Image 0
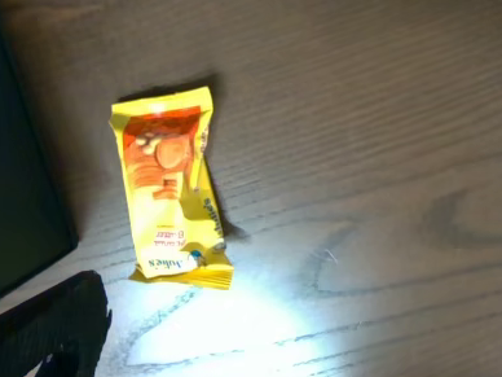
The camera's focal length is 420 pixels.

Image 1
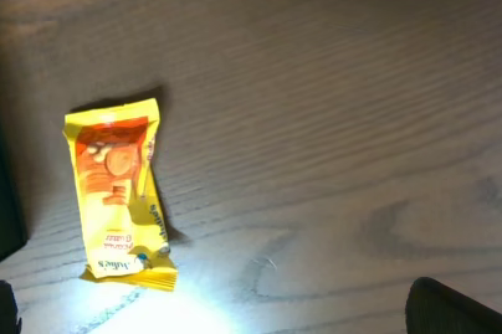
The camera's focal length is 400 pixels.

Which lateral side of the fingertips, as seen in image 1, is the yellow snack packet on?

Left.

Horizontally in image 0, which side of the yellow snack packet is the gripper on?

Right.

